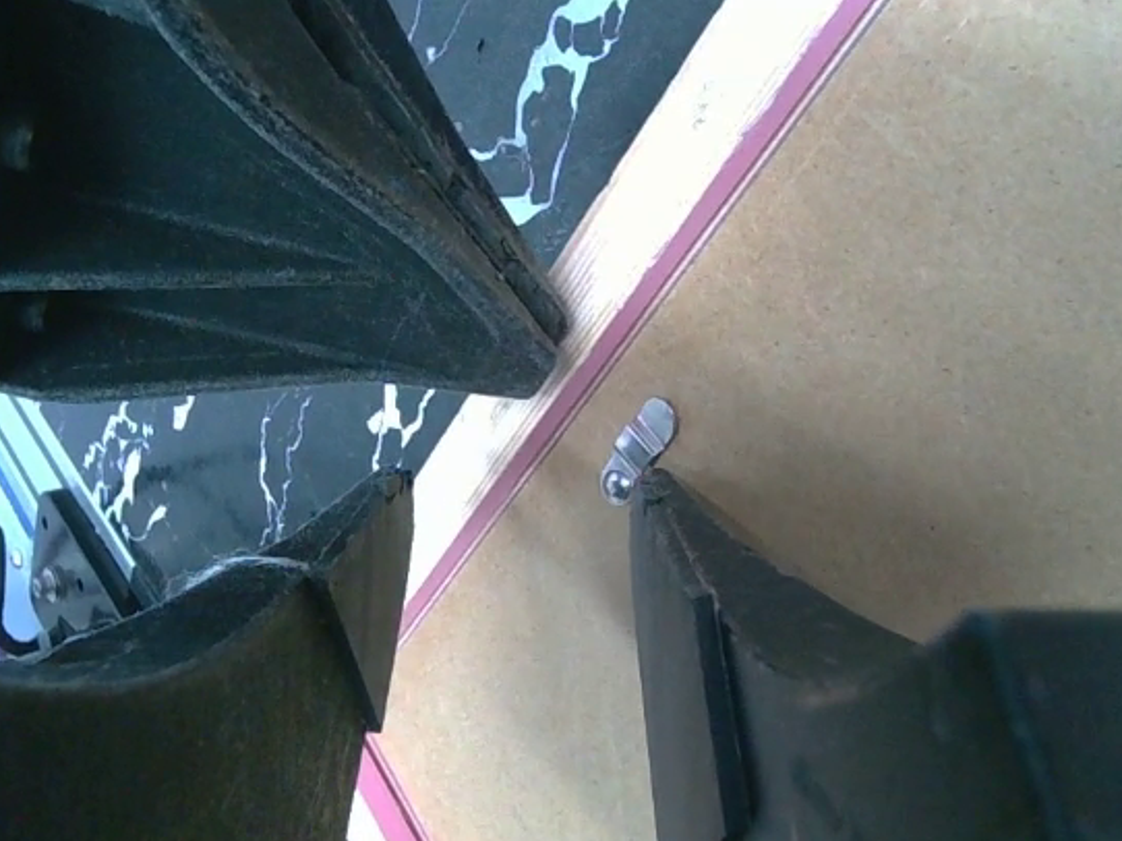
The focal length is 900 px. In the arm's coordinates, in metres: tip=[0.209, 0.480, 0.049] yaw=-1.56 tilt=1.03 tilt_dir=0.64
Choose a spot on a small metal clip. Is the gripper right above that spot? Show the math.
Small metal clip: pixel (648, 433)
Where the gripper would land: (590, 471)
Gap right in the picture: about 0.014 m
Gap up in the picture: about 0.009 m
Picture right, in the arm's axes = (cos(yaw), sin(yaw)) = (cos(-1.56), sin(-1.56)) = (0.011, -1.000)
Picture up, in the arm's axes = (-sin(yaw), cos(yaw)) = (1.000, 0.011)
Move = gap right * picture right + gap up * picture up = 0.014 * (0.011, -1.000) + 0.009 * (1.000, 0.011) = (0.009, -0.014) m
New position = tip + move = (0.209, 0.480) + (0.009, -0.014) = (0.218, 0.466) m
Distance to move = sqrt(0.009^2 + (-0.014)^2) = 0.017 m
Lined up (within 0.02 m)? 0.017 < 0.02, so yes
